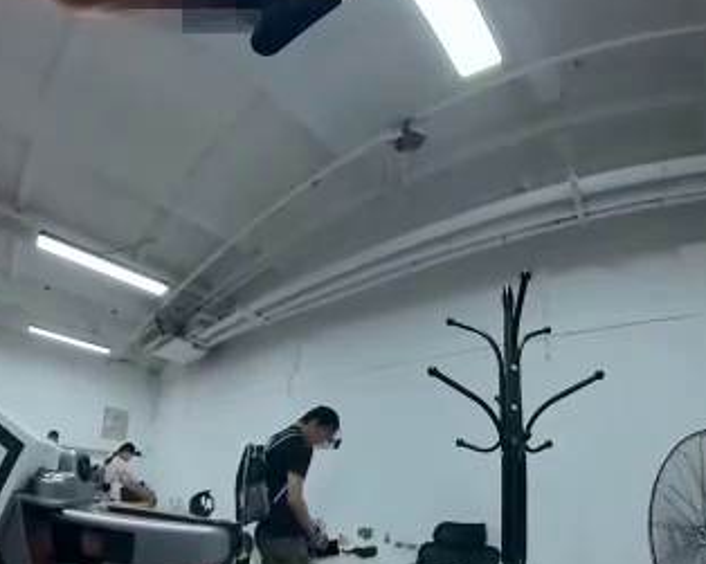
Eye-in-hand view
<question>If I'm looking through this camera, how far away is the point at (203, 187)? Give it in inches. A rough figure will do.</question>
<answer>132 inches</answer>
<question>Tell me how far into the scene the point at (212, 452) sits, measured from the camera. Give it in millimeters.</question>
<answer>3900 millimeters</answer>
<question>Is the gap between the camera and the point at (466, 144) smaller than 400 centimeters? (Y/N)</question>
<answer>Y</answer>
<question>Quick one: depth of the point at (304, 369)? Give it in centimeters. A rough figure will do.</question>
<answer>328 centimeters</answer>
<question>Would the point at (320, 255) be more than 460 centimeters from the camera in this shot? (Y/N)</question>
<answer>N</answer>
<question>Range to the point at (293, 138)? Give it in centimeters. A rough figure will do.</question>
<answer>292 centimeters</answer>
